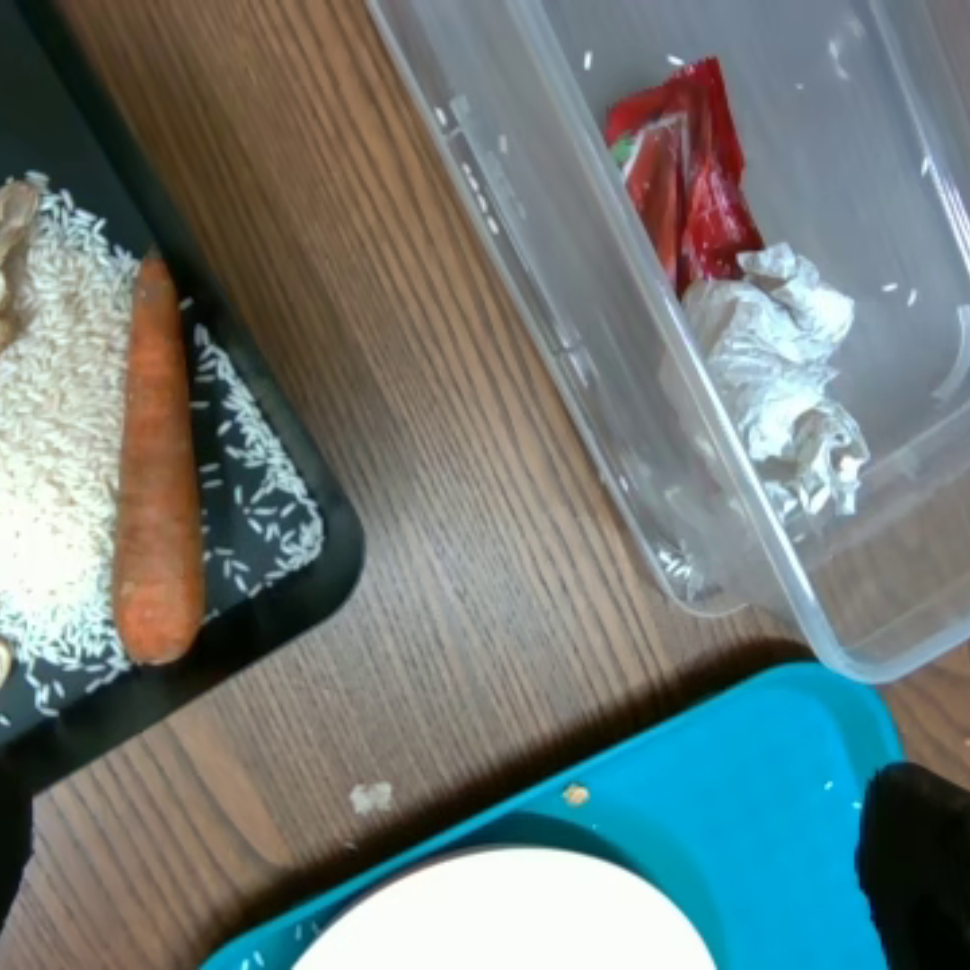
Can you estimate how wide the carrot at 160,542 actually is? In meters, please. 0.021 meters.
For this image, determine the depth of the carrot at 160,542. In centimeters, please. 26.5 centimeters.
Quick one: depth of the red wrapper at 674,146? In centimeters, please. 29.0 centimeters.
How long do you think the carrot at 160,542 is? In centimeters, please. 12.4 centimeters.
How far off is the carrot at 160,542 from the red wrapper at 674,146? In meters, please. 0.210 meters.
